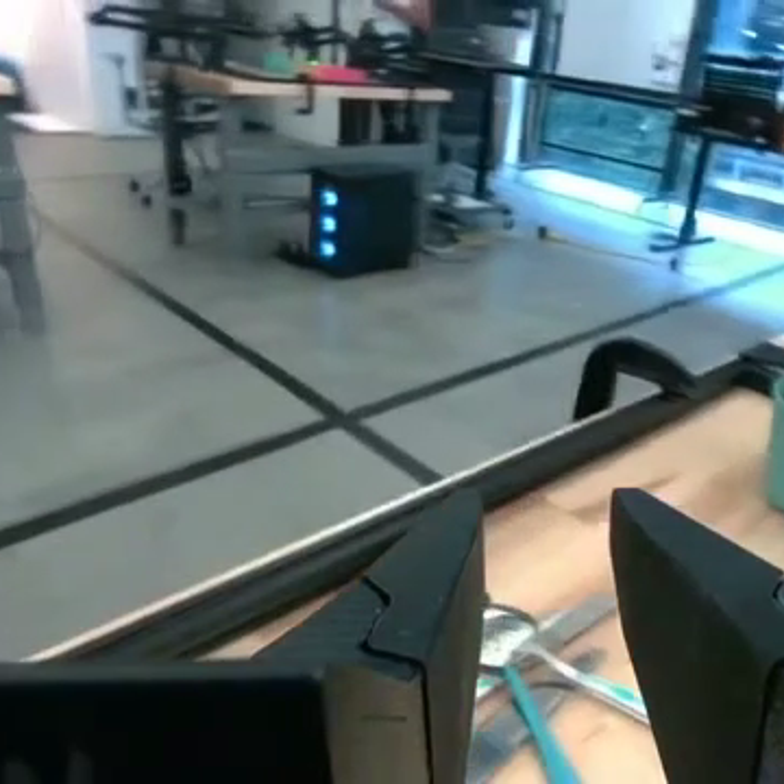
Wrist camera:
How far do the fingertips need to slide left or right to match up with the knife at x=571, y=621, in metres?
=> right by 0.03
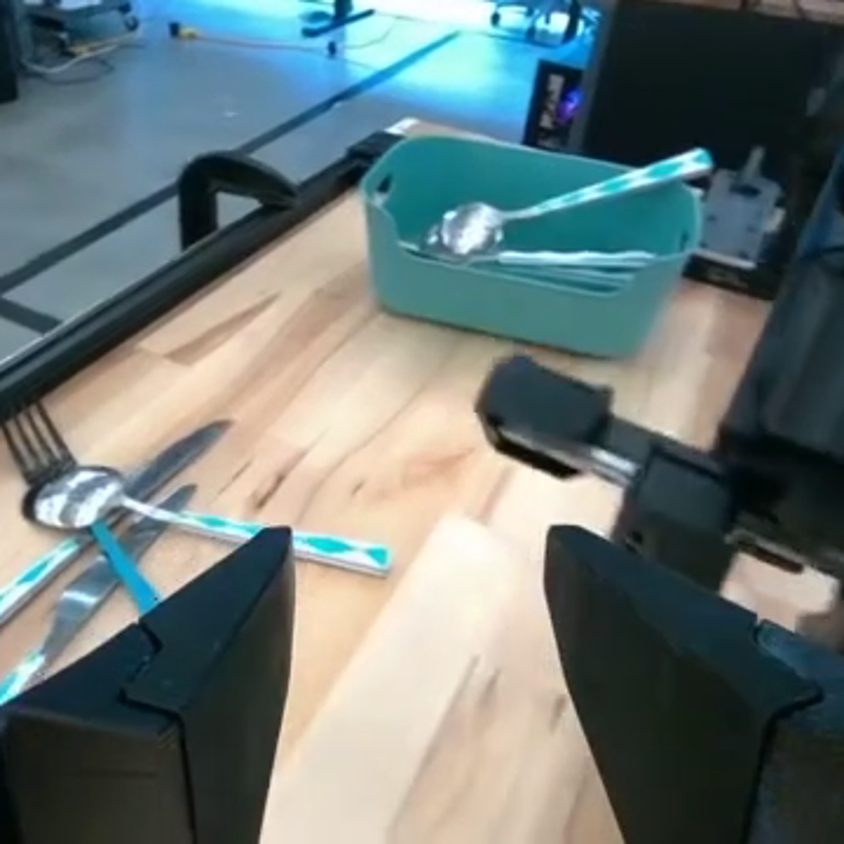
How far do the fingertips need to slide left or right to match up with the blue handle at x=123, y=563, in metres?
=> left by 0.11
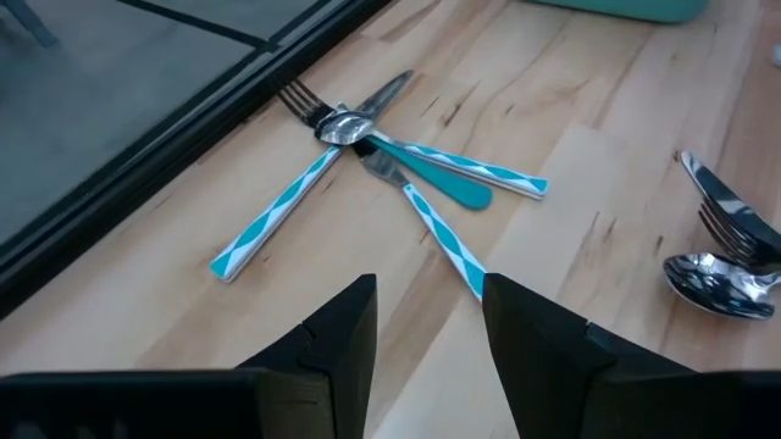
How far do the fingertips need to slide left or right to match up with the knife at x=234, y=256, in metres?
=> left by 0.11
